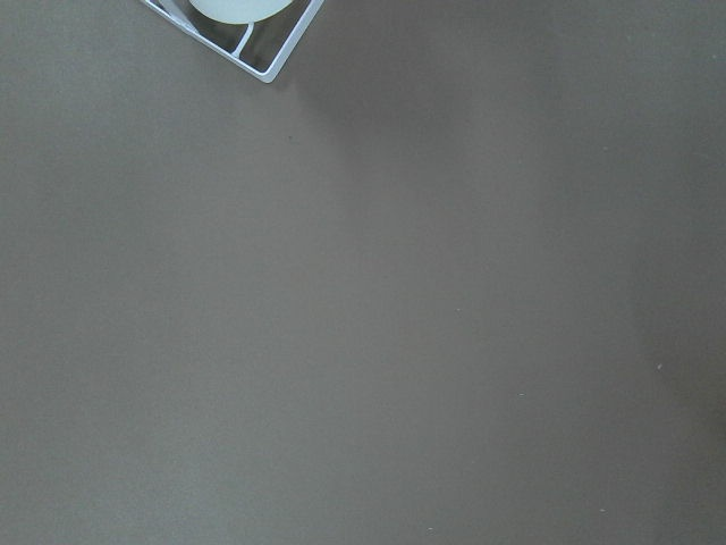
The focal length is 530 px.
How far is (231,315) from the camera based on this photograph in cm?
35.8

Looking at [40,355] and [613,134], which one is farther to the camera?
[40,355]

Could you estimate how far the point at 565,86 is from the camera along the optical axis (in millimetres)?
345

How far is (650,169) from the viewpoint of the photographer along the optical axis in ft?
1.119

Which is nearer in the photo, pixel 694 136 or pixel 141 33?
pixel 694 136

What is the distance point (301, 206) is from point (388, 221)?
0.196 feet

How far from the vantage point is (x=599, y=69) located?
13.54 inches

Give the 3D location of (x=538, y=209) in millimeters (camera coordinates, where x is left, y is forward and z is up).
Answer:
(-114, 345, 43)

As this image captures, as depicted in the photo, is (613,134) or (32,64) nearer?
(613,134)

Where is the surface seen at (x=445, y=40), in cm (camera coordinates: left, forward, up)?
(-5.4, 35.1, 15.6)

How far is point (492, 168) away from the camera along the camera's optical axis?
1.141ft

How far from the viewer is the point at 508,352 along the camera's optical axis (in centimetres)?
34.6

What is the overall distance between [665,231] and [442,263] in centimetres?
14.4

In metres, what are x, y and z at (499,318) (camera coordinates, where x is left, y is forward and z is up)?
(-0.089, 0.346, -0.028)

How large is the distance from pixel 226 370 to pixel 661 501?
0.975 feet

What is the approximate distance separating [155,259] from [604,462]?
1.072 feet

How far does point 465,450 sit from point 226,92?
0.289 meters

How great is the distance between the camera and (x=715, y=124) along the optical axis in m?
0.339

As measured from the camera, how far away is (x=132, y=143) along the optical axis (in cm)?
36.4

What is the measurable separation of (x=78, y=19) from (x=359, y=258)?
0.258 metres

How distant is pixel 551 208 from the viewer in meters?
0.345
